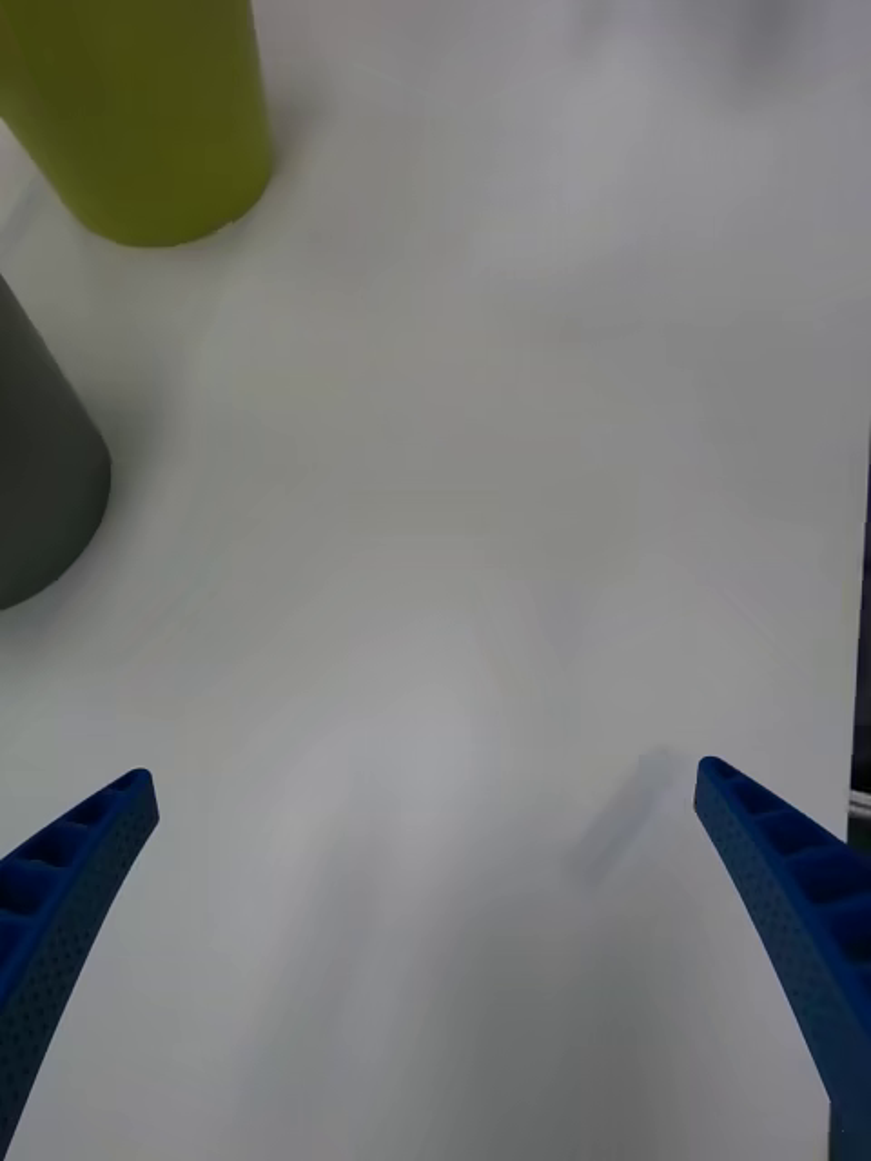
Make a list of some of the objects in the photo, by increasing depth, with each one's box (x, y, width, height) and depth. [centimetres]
1. dark gray cup: [0, 279, 111, 329]; 36.0 cm
2. yellow-green cup: [0, 0, 272, 247]; 40.5 cm

